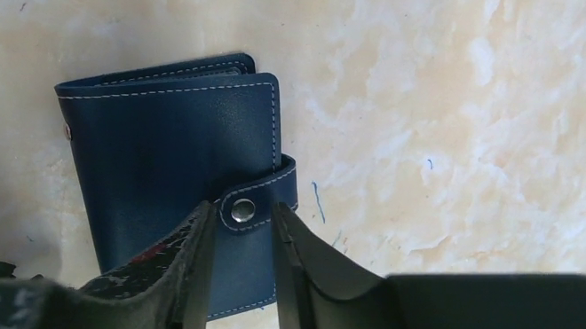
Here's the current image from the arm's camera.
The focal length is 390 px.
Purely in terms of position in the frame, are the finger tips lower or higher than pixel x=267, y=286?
In the frame, the finger tips appear higher than pixel x=267, y=286.
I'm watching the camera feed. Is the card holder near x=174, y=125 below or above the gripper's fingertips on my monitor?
In the photo, the card holder near x=174, y=125 is above the gripper's fingertips.
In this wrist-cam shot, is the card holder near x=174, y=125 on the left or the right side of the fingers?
Looks like left.
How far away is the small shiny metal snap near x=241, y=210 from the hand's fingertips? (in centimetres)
0.4 cm away.
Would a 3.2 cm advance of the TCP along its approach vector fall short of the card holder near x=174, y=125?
No.
